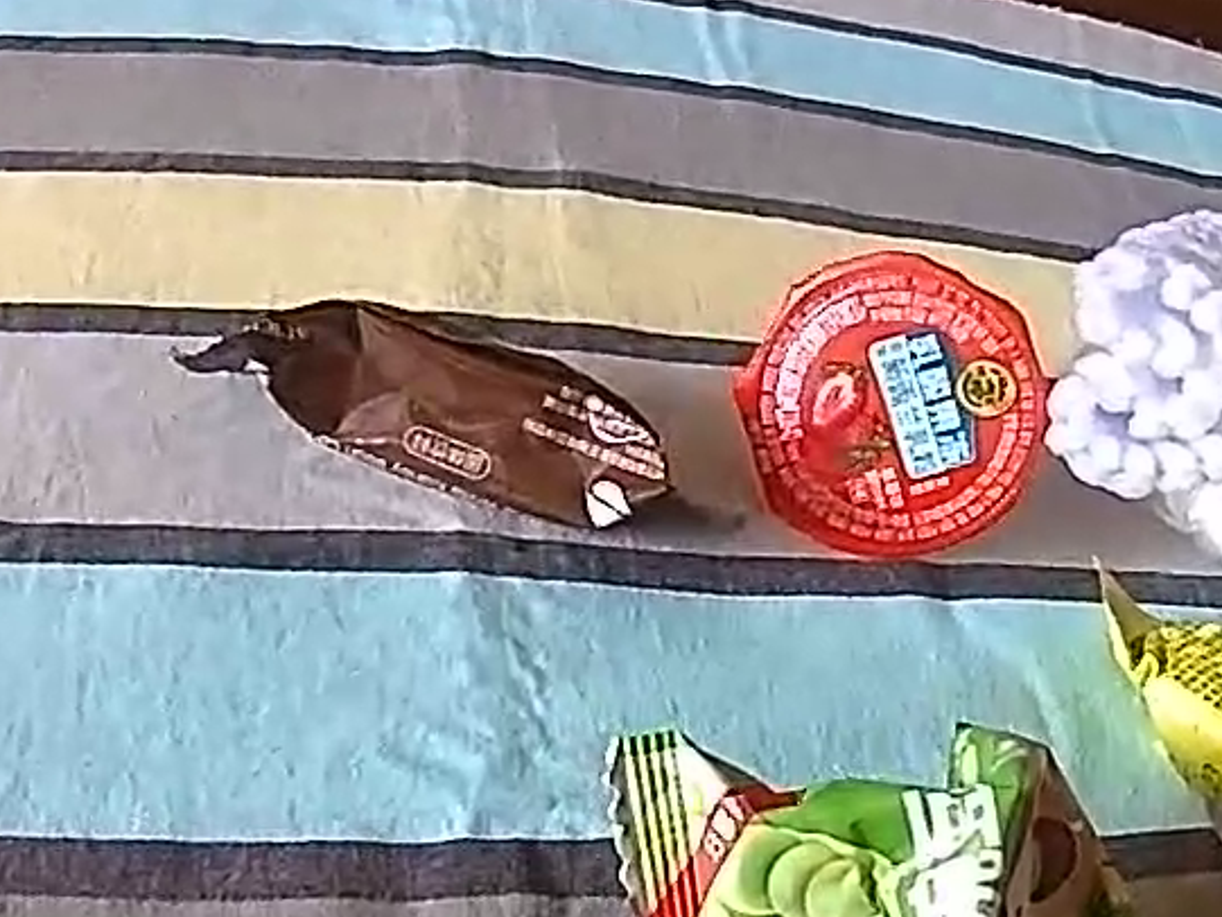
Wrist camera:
Q: On the horizontal interval spanning the centers of the red lid and the brown wrapper, which end, left or right, is the brown wrapper at?
A: left
Q: If the red lid were knocked directly away from the brown wrapper, would it slide toward the left or right edge of the picture?
A: right
